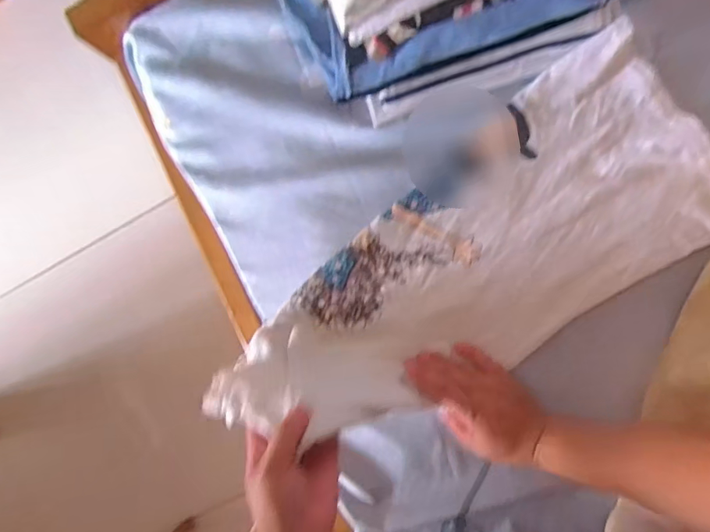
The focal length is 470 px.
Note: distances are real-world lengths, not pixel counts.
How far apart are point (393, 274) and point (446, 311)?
71 millimetres

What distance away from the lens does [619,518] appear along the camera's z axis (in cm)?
41.6

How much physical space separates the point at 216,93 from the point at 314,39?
0.14 metres

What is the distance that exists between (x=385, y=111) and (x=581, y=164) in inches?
8.28

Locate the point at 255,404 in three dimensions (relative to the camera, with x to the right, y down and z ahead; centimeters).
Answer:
(-8.2, 11.8, 40.2)

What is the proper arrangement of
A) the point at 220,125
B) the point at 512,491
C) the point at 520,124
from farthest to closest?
the point at 220,125
the point at 520,124
the point at 512,491

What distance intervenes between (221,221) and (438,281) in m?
0.27

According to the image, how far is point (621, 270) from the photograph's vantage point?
45.4 centimetres

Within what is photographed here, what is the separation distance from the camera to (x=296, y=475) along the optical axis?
0.36m

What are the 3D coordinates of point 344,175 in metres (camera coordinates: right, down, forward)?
(-0.008, -0.098, 0.540)

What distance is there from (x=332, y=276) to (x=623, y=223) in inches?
12.33

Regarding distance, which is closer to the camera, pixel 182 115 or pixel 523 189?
pixel 523 189

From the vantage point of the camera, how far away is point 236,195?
1.899ft

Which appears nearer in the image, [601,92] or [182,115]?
[601,92]

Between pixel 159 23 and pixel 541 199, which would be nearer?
pixel 541 199

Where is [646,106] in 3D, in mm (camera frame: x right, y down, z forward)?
(298, -163, 461)

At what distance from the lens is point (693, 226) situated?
44.0cm

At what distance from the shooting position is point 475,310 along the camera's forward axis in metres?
0.49

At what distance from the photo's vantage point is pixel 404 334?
49.6cm

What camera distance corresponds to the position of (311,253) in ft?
1.79

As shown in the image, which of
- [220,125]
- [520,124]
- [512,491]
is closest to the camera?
[512,491]

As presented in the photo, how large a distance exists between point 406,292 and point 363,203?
111mm

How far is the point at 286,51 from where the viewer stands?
56.2 centimetres
